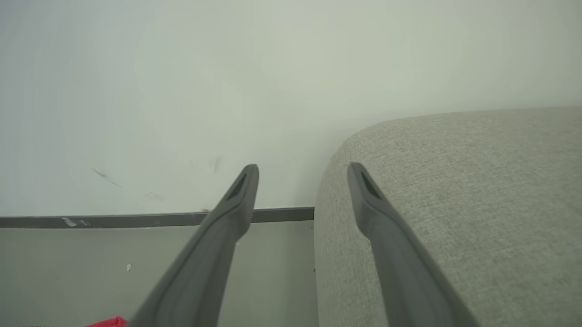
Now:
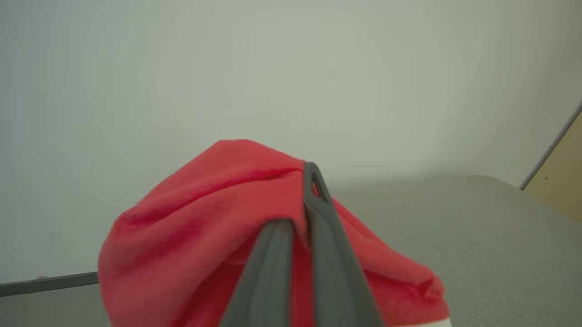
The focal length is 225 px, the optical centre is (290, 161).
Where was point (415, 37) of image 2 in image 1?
out of view
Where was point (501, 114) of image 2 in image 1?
out of view
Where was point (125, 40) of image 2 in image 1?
out of view
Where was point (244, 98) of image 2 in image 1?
out of view
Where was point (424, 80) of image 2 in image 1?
out of view
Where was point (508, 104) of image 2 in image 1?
out of view
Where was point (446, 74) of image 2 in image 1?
out of view
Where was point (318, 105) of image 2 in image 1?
out of view
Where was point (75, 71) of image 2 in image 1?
out of view
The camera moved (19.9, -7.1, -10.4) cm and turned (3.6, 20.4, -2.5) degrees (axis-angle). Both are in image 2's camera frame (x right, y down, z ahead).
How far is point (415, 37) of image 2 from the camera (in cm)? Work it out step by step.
Same point in image 1: out of view, so can't triangulate
Estimated depth ~ 37.3 cm
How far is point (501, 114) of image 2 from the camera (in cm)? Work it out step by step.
Same point in image 1: out of view, so can't triangulate
Estimated depth ~ 52.9 cm
